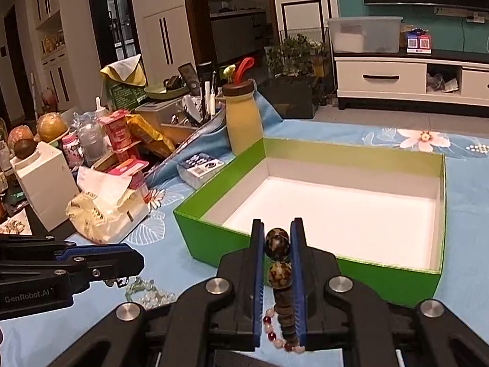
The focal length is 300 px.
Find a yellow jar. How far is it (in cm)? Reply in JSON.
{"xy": [242, 115], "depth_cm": 55.6}
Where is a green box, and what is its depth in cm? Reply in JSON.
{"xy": [373, 207], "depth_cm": 38.5}
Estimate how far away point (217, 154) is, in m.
0.585
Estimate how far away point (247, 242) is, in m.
0.269
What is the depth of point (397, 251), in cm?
30.7
